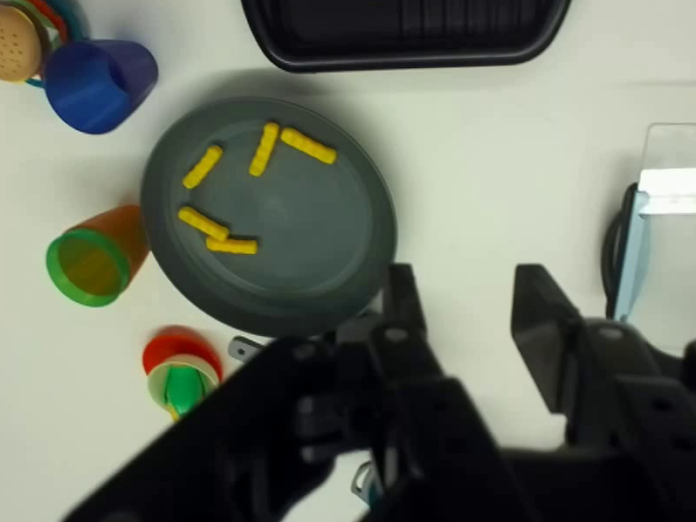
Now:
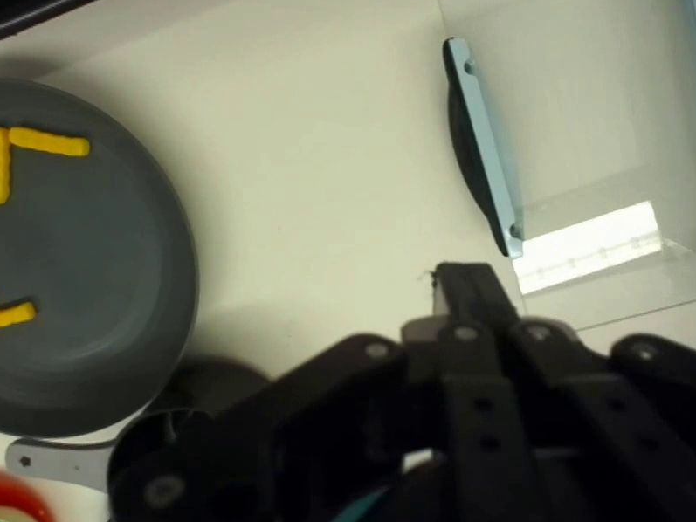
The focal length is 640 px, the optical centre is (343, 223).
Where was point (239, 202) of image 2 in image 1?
[429, 224]
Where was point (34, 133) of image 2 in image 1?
[300, 137]
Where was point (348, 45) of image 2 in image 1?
[552, 150]
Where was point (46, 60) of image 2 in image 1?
[321, 85]
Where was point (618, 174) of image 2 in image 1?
out of view
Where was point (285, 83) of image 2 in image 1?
[496, 159]
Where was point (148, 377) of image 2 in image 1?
[329, 319]
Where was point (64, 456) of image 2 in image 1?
hidden
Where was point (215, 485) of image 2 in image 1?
on the gripper
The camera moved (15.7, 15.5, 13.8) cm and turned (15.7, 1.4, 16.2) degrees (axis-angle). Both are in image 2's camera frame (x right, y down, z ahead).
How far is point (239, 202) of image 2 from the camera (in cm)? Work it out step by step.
Same point in image 1: (429, 224)
Lens distortion: small
Without the rotation = (429, 224) rotated by (-15.7, -1.4, -16.2) degrees = (438, 378)
Disparity in x = 438 − 239 = 199 px
Pixels from centre = 438 − 343 = 95 px
Depth = (focal length × move right − pixels from centre × move ahead) / disparity = (640 × 15.7 − 95 × 13.8) / 199 = (10048 − 1311) / 199 = 8737 / 199 = 43.9 cm
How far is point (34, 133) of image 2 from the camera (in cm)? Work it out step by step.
Same point in image 1: (300, 137)
Lens distortion: small
Without the rotation = (300, 137) rotated by (-15.7, -1.4, -16.2) degrees = (287, 329)
Disparity in x = 287 − 34 = 253 px
Pixels from centre = 287 − 343 = -56 px
Depth = (focal length × move right − pixels from centre × move ahead) / disparity = (640 × 15.7 − (-56) × 13.8) / 253 = (10048 − (-772.8)) / 253 = 10820.8 / 253 = 42.8 cm
